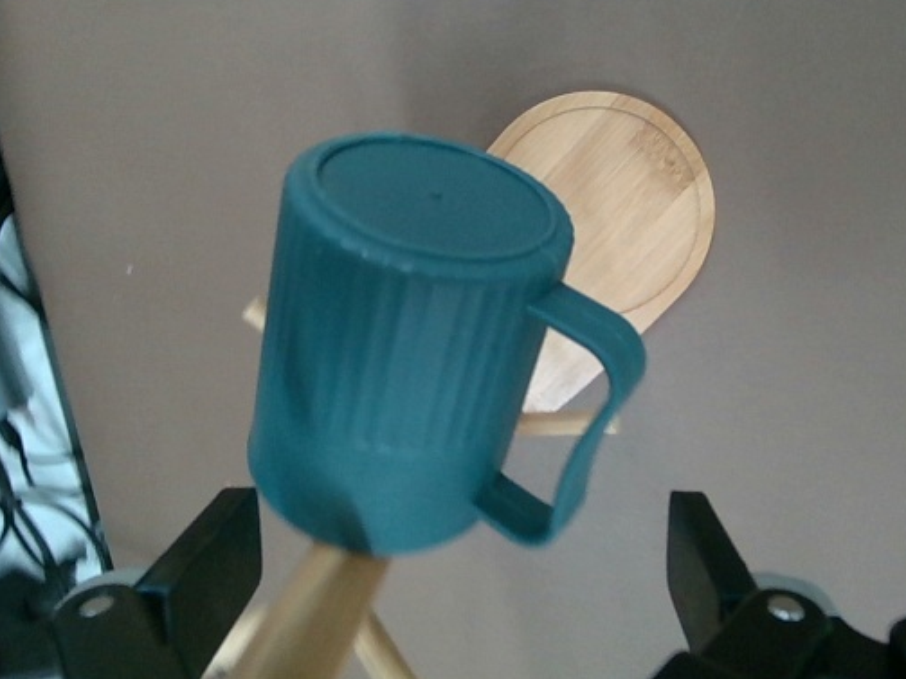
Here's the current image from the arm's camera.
> For the cup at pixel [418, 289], what's the left/right correction for the gripper? Report lengths in millimetres. Use a full sentence.
Taken left-right from the claw, the cup is located 9 millimetres to the left.
> Let me know the depth of the cup. Report lengths in millimetres. Use a full sentence.
The cup has a depth from the camera of 157 millimetres.
> In the wrist cam view, is the cup up or down from where the gripper points, and by how much? Report lengths in millimetres. Use a full sentence.
Measured in the wrist cam image, the cup's vertical distance from the end effector's aim line is 58 millimetres up.
